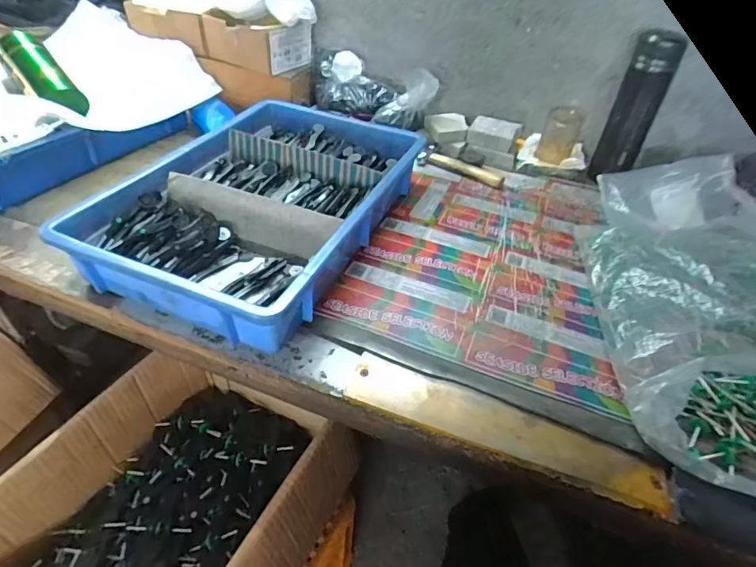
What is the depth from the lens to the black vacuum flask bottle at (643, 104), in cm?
76.7
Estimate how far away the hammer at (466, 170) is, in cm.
79.3
